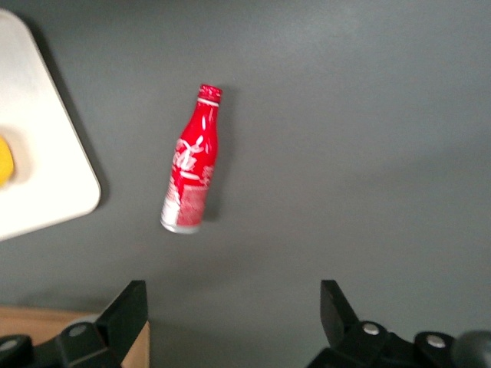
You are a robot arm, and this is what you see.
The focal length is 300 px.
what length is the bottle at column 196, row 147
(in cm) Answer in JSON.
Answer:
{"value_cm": 18.7}
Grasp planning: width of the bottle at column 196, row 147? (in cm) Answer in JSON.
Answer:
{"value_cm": 5.0}
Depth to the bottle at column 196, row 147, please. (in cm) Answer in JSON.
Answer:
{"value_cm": 35.0}
